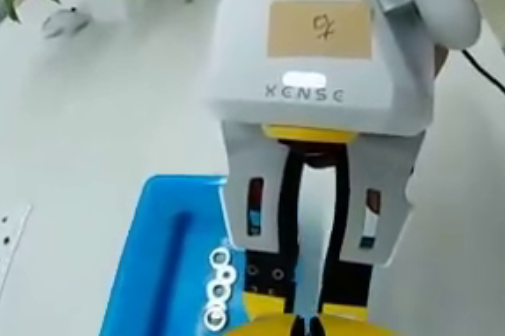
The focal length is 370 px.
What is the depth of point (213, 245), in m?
0.300
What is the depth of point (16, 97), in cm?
49.8
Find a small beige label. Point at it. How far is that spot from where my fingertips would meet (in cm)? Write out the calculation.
Where the fingertips would meet: at (316, 322), depth ≈ 11.6 cm
Small beige label: at (307, 27), depth ≈ 8.8 cm
Ahead = object depth - fingertip depth = 8.8 - 11.6 = -2.8 cm
Right of the fingertips ≈ -0.3 cm
Down from the fingertips ≈ -8.8 cm
Straight-line distance = √(ahead² + right² + down²) = √((-2.8)² + (-0.3)² + (-8.8)²) = 9.2 cm
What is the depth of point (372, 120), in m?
0.091
